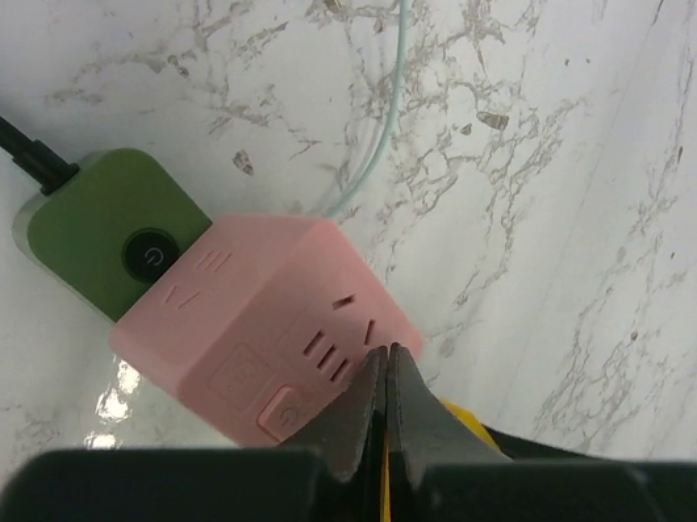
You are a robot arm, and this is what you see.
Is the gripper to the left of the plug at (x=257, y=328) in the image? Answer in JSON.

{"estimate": false}

